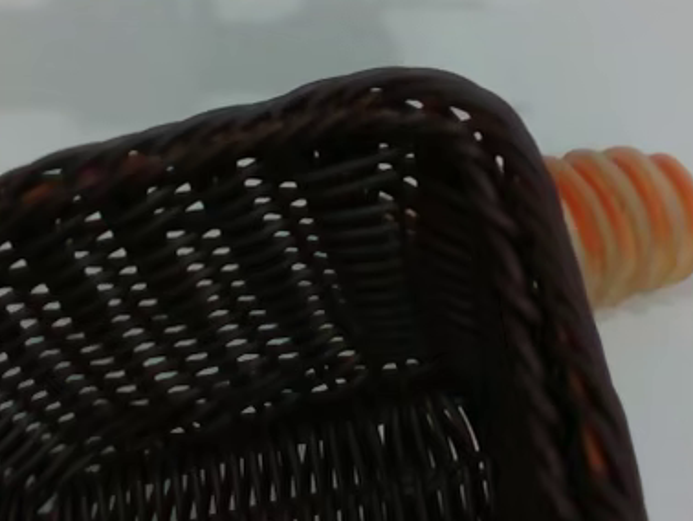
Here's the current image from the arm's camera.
Depth of the point at (x=294, y=2) from the viewer?
1: 108.9 cm 2: 52.3 cm
Answer: 2
How far does the point at (x=187, y=81) lie from the point of view of this shot?
1: 26.0 cm 2: 47.5 cm
Answer: 2
Is it more than 20 cm from the camera to the point at (x=448, y=509)?
1: No 2: Yes
Answer: 2
Find out if the point at (x=230, y=455) is farther than 20 cm from the camera
1: Yes 2: No
Answer: 1
What is the true 3D distance from the point at (x=187, y=81) to the point at (x=248, y=384)?
1: 29.1 cm 2: 76.8 cm 3: 47.3 cm 4: 17.9 cm
Answer: 4
camera to the point at (x=0, y=514) distance pls
1: 59.9 cm 2: 32.0 cm
Answer: 2
Give me the depth of the point at (x=248, y=384).
1: 34.2 cm 2: 151.3 cm 3: 72.0 cm 4: 318.1 cm
Answer: 1
